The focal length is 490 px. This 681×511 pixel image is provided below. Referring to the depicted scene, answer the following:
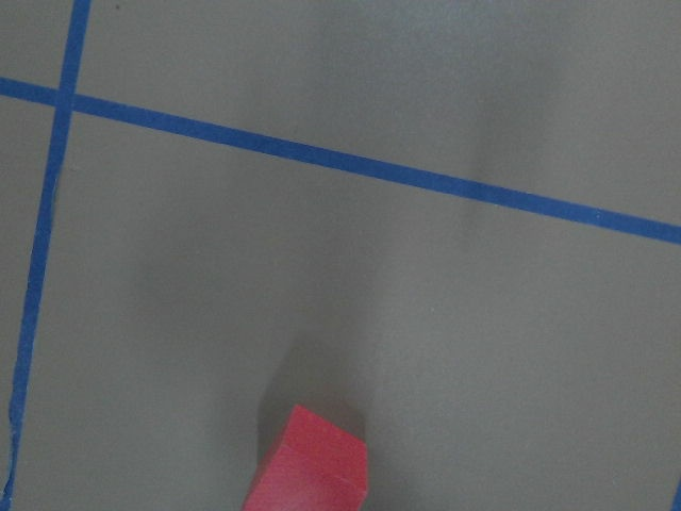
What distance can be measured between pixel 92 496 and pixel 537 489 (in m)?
0.277

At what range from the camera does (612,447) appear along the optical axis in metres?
0.291

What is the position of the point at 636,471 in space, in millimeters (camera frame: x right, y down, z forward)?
(177, 130, 291)

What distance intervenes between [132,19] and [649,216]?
1.026 ft

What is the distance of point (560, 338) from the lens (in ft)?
0.937

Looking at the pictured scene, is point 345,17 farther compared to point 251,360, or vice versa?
point 251,360

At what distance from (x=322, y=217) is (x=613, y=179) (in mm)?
164

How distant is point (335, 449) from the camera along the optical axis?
0.883 feet

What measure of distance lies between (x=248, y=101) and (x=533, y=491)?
0.938 feet

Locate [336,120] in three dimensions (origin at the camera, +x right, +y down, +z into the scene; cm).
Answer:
(-0.2, -7.5, 27.8)

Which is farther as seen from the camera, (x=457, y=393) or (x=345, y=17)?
(x=457, y=393)

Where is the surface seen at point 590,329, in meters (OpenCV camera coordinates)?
(0.144, 0.044, 0.284)

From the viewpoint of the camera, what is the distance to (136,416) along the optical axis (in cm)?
30.3

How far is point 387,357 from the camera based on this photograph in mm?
292

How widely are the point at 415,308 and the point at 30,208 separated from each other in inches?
9.32

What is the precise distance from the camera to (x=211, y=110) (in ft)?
0.922

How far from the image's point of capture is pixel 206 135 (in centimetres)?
28.3

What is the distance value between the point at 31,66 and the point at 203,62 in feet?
0.335

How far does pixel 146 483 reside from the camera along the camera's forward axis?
0.307m

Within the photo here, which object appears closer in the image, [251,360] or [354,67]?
[354,67]

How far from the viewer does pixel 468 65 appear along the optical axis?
0.890 feet
